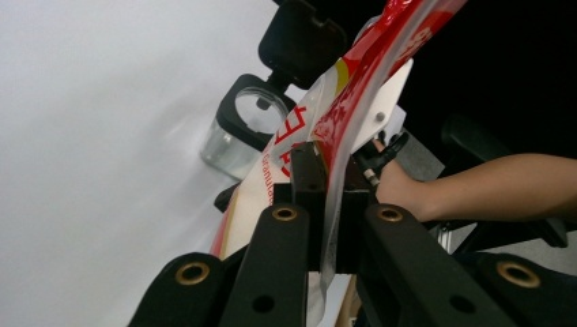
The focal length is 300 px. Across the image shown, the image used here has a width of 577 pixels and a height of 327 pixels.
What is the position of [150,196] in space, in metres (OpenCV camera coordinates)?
(-0.131, 0.032, 0.280)

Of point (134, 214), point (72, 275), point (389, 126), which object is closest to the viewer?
point (72, 275)

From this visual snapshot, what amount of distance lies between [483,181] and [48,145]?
0.446 metres

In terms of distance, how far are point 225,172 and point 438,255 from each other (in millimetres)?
287

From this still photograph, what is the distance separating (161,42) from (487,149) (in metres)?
0.487

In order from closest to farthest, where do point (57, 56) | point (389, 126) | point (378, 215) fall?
point (378, 215) < point (57, 56) < point (389, 126)

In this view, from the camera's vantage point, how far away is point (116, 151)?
28.4 cm

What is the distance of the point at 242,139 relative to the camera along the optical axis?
271mm

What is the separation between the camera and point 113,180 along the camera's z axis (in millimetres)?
271

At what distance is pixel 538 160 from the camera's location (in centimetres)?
35.5

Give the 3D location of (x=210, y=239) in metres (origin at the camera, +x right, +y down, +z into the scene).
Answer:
(-0.077, 0.074, 0.288)

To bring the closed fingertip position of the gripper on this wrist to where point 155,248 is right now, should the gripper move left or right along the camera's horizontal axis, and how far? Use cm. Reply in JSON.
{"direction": "left", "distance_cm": 12.8}

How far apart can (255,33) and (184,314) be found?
0.476m

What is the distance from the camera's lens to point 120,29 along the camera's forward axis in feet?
1.154

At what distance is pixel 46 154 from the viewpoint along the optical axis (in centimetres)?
25.5

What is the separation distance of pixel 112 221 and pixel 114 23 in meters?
0.245

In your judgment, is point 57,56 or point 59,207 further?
point 57,56

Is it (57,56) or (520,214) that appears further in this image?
(520,214)

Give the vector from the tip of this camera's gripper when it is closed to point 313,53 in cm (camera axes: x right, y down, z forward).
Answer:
(1.4, -10.8, 17.3)

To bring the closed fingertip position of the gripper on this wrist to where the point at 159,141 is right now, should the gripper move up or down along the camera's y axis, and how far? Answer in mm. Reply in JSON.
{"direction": "up", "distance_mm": 26}

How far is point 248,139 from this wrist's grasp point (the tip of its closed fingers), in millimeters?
166

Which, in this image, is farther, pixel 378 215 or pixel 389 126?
pixel 389 126

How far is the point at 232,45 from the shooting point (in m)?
0.428

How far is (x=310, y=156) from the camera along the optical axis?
0.374 ft

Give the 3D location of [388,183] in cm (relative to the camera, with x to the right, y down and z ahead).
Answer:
(10.3, 2.0, 30.5)

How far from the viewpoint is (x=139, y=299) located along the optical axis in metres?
0.239

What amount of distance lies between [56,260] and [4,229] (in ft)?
0.140
